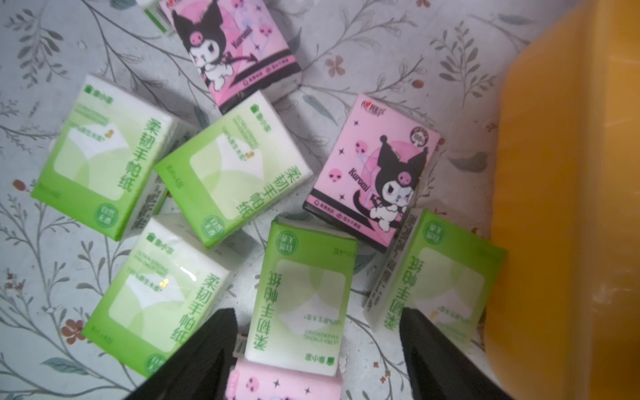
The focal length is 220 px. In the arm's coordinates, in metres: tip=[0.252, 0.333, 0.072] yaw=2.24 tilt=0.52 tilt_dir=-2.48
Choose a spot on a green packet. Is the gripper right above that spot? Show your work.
Green packet: pixel (294, 339)
Going straight down, the gripper lands at: (318, 297)
Error right in the picture: about -0.013 m
Error up in the picture: about -0.021 m
Picture right, in the arm's axes = (cos(yaw), sin(yaw)) = (cos(2.24), sin(2.24)) = (-0.620, 0.784)
Picture up, in the arm's axes = (-sin(yaw), cos(yaw)) = (-0.784, -0.620)
Move = error right * picture right + error up * picture up = -0.013 * (-0.620, 0.784) + (-0.021) * (-0.784, -0.620) = (0.025, 0.003) m
Target = tip + move = (0.252, 0.333) + (0.025, 0.003) = (0.277, 0.336) m
Distance to move = sqrt(0.025^2 + 0.003^2) = 0.025 m
Lined up (within 0.02 m)? 0.025 >= 0.02, so no
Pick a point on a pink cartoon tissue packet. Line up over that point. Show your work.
Pink cartoon tissue packet: pixel (363, 192)
Going straight down, the gripper lands at: (318, 297)
Error right in the picture: about 0.025 m
Error up in the picture: about 0.054 m
Picture right, in the arm's axes = (cos(yaw), sin(yaw)) = (cos(2.24), sin(2.24)) = (-0.620, 0.784)
Picture up, in the arm's axes = (-sin(yaw), cos(yaw)) = (-0.784, -0.620)
Move = error right * picture right + error up * picture up = 0.025 * (-0.620, 0.784) + 0.054 * (-0.784, -0.620) = (-0.058, -0.014) m
Target = tip + move = (0.252, 0.333) + (-0.058, -0.014) = (0.194, 0.319) m
Distance to move = sqrt((-0.058)^2 + (-0.014)^2) = 0.060 m
Lined up before the move (within 0.02 m)? 0.060 >= 0.02, so no
